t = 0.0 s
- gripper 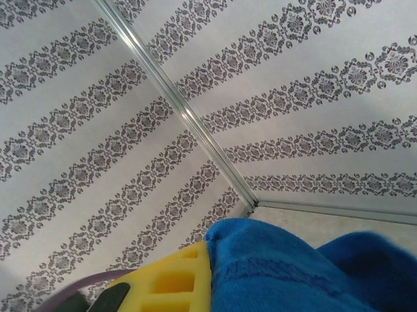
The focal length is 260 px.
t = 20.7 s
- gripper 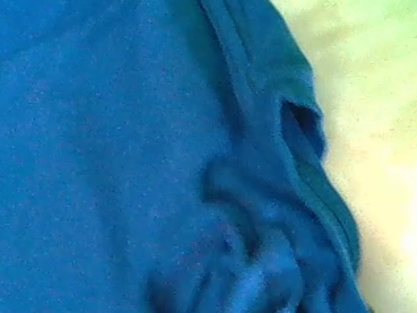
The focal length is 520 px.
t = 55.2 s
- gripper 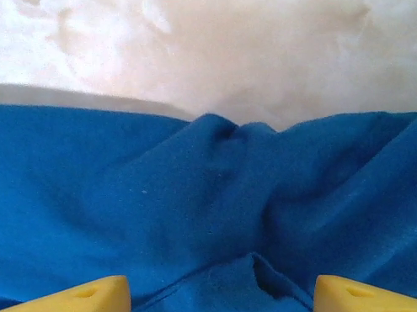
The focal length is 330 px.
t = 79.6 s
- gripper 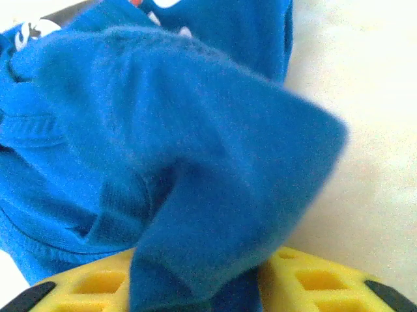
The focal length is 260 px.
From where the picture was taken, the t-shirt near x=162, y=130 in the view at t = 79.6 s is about 3.2 in away.
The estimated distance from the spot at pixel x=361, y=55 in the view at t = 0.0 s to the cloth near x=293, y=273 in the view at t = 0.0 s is 18.7 in.
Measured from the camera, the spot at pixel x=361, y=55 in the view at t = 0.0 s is 16.8 in away.
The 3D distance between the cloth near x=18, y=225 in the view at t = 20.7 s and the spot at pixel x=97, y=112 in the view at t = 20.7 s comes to 3.1 in.
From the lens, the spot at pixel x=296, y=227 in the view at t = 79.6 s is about 3.6 in away.
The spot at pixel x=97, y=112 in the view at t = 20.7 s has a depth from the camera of 11.2 in.
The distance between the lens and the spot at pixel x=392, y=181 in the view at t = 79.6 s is 3.0 in.
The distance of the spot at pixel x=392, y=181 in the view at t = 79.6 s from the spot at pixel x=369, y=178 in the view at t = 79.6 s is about 0.2 in.
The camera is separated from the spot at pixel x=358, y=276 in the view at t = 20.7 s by 8.8 in.
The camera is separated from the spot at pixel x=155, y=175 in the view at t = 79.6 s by 3.4 in.
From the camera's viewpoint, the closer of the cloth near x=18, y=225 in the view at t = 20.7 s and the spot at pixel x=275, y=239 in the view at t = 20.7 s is the spot at pixel x=275, y=239 in the view at t = 20.7 s.
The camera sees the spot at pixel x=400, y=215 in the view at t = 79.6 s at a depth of 3.0 in.
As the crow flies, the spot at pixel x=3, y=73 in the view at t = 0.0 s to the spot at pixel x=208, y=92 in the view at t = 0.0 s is 19.7 in.
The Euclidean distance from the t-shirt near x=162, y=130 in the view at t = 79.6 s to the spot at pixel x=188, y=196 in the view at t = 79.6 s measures 0.9 in.
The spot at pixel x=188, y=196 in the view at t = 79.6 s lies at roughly 3.0 in from the camera.
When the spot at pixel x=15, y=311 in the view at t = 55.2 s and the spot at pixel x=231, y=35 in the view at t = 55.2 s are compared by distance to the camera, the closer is the spot at pixel x=15, y=311 in the view at t = 55.2 s.
